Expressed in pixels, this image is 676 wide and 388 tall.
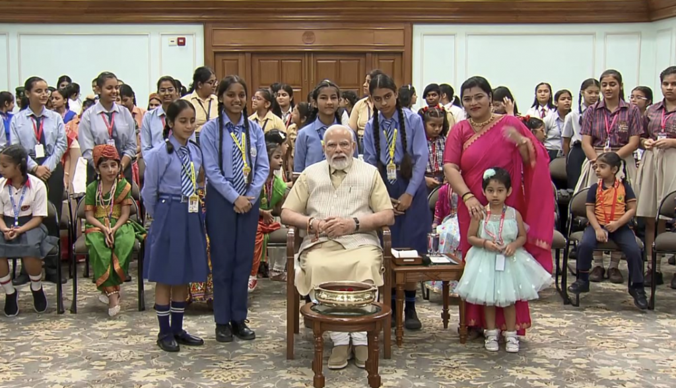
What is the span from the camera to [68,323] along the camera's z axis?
4652 mm

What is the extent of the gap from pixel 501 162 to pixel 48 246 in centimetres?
309

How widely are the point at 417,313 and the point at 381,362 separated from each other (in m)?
1.11

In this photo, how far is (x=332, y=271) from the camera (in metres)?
3.80

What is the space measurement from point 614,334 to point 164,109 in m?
3.98

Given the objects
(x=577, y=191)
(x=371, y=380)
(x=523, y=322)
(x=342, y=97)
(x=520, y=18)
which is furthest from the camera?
(x=520, y=18)

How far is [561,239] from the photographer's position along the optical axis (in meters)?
5.30

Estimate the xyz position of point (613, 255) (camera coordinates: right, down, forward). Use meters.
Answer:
(2.29, 0.51, 5.89)

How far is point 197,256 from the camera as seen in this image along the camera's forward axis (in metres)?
4.04

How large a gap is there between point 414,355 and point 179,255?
1.43 meters

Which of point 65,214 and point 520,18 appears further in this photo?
point 520,18

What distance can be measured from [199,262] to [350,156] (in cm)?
106

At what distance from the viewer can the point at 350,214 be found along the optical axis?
3.98 m

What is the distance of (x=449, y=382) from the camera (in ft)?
11.6

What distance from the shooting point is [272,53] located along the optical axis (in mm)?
11062

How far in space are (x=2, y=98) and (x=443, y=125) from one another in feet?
12.8

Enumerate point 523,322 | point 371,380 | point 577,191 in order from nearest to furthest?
point 371,380 < point 523,322 < point 577,191

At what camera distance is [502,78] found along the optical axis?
11.0 metres

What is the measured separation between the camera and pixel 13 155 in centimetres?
489

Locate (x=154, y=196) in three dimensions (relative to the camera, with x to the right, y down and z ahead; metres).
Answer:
(-1.05, 0.01, 4.04)

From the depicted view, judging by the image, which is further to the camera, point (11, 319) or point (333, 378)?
point (11, 319)

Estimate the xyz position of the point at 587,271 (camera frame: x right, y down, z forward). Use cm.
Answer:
(182, 56, 516)

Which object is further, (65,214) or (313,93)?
(65,214)
